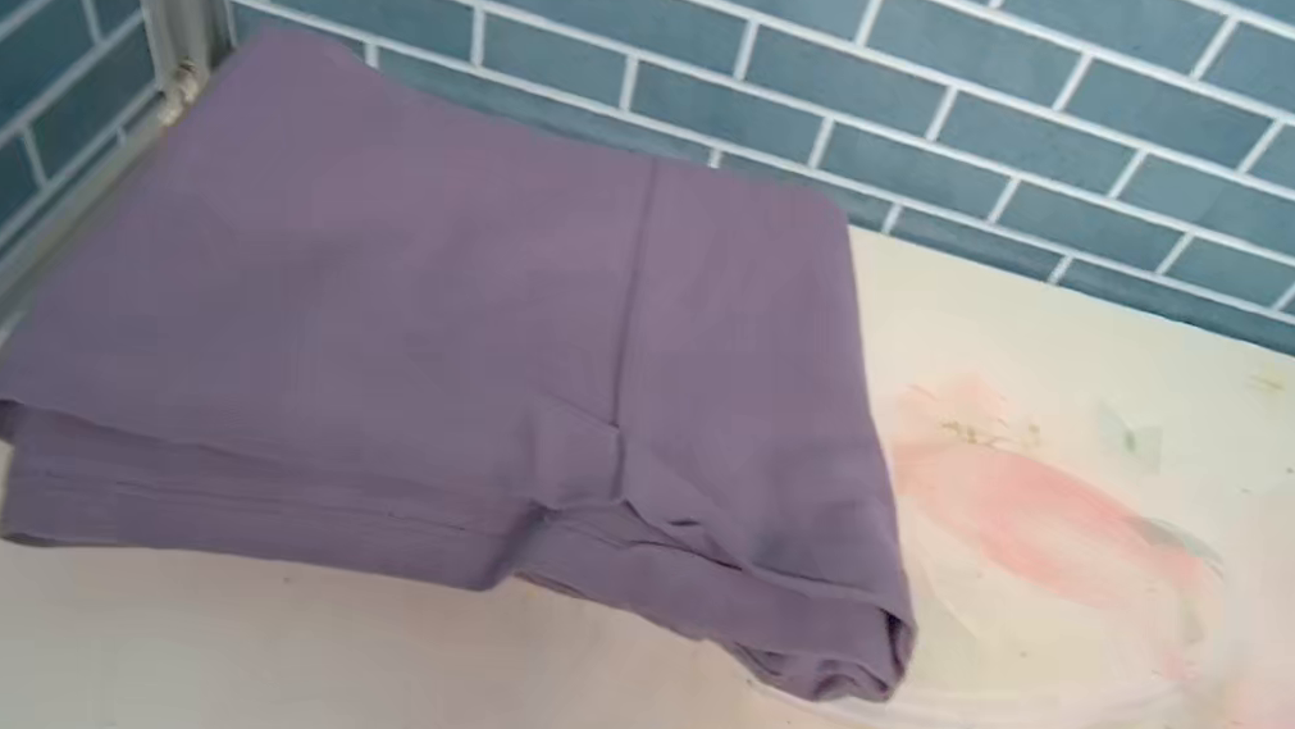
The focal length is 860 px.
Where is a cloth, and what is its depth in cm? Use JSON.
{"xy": [418, 341], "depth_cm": 33.9}
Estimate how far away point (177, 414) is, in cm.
28.7
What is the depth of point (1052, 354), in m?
0.496
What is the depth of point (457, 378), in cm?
33.3
